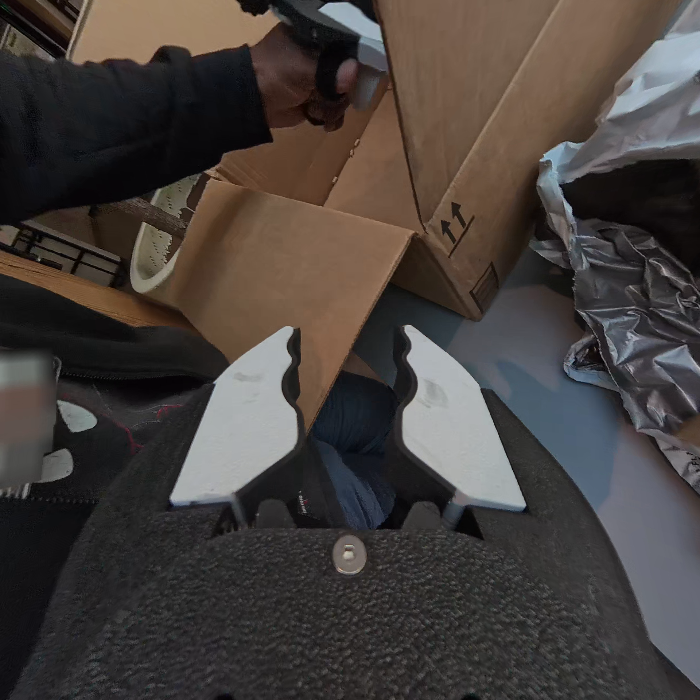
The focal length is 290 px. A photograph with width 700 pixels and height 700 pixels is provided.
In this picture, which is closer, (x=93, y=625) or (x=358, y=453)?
(x=93, y=625)

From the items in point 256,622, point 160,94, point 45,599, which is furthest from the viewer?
point 160,94

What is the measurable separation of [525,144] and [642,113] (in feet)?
0.219

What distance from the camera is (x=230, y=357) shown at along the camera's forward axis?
0.990 feet

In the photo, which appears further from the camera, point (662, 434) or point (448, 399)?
point (662, 434)

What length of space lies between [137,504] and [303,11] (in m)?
0.334

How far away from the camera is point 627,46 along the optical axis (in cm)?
25.3

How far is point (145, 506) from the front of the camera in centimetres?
6.0

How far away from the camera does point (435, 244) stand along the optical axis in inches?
8.78

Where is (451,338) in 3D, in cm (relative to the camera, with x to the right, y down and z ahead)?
(13.8, -1.6, 40.1)

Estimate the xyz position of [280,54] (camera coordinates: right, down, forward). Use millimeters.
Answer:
(-63, -267, 266)

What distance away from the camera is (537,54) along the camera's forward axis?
0.613ft

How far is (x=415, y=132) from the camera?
0.157 meters

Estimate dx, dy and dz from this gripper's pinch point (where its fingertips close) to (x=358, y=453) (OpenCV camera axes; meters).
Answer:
(0.012, 0.158, 0.276)

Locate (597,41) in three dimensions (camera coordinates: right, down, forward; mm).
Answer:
(186, -232, 220)

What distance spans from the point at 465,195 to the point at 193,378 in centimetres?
27.2

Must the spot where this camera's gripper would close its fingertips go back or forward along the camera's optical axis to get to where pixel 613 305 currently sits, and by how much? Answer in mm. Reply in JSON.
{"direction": "forward", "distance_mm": 115}

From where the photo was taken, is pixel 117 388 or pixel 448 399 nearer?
pixel 448 399

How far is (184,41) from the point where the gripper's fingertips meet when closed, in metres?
0.496

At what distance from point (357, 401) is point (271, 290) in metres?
0.204

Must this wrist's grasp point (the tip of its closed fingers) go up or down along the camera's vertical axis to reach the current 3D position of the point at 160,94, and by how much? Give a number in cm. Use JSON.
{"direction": "up", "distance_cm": 22.3}

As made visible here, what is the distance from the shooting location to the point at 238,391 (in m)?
0.089

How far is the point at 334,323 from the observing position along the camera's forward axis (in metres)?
0.238

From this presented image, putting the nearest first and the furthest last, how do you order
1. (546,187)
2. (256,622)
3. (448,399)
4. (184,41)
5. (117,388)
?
(256,622) < (448,399) < (117,388) < (546,187) < (184,41)

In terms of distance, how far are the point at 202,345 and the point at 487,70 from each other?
1.015ft

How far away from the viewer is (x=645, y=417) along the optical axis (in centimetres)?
26.7

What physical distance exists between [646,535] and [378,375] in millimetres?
317
